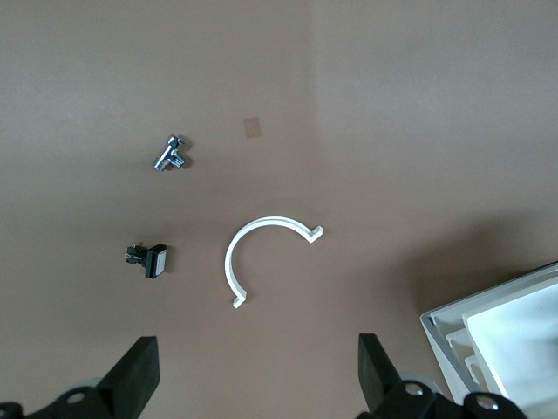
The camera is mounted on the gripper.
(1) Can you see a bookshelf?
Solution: No.
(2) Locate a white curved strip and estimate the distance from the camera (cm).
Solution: 238,242, 56.4 centimeters
